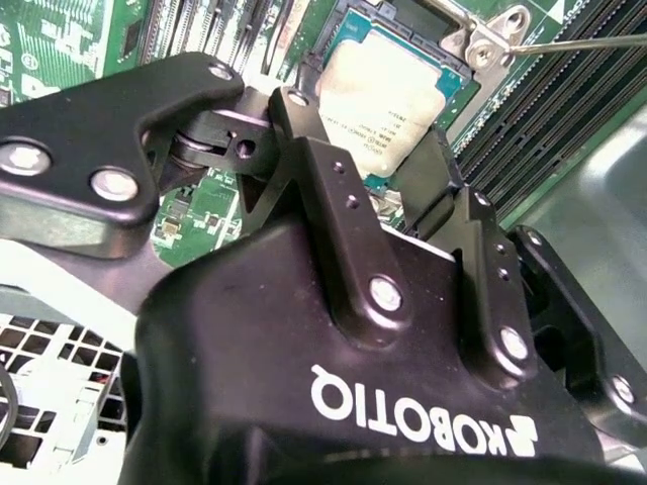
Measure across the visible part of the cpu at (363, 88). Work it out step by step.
Physical size ≈ 4.4 cm
Edges: (326, 59), (422, 136)
Size in pixels = √((422 − 326)² + (136 − 59)²) = 123 px
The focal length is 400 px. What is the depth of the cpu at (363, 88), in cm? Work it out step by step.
Depth = focal length × physical size / size in pixels = 400 × 4.4 / 123 = 14.3 cm
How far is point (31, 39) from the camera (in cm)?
13.2
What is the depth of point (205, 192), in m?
0.173
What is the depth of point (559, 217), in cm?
16.7
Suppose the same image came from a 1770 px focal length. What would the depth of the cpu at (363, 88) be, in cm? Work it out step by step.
Depth = focal length × physical size / size in pixels = 1770 × 4.4 / 123 = 63.3 cm
